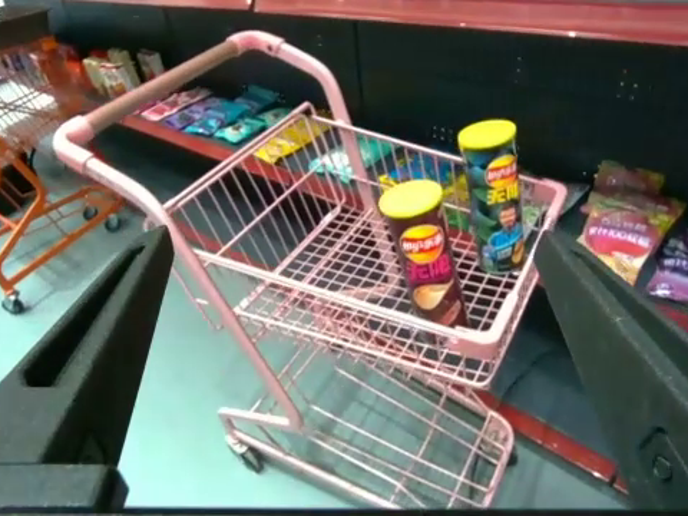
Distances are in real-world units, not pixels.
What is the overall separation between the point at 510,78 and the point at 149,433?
4.006 ft

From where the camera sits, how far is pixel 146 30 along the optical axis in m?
1.66

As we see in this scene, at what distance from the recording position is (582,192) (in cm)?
95.1

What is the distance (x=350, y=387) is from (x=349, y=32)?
900 millimetres

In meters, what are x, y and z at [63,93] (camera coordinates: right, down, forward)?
(-1.123, -0.657, 1.819)

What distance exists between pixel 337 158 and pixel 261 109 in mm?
387

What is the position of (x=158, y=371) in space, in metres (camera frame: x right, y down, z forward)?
(-0.553, 0.339, 1.356)

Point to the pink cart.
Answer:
(293, 245)

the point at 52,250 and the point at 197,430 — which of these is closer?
the point at 197,430

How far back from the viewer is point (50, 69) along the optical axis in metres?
1.72

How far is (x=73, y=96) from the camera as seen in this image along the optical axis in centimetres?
178.9

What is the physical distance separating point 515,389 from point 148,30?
5.504ft

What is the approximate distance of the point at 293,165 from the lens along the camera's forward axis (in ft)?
3.88

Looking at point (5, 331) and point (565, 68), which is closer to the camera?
point (565, 68)

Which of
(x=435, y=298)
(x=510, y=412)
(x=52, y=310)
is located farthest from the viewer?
(x=52, y=310)

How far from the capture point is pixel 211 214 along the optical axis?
1808 millimetres

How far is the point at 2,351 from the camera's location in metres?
1.52

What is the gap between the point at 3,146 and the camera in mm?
1498
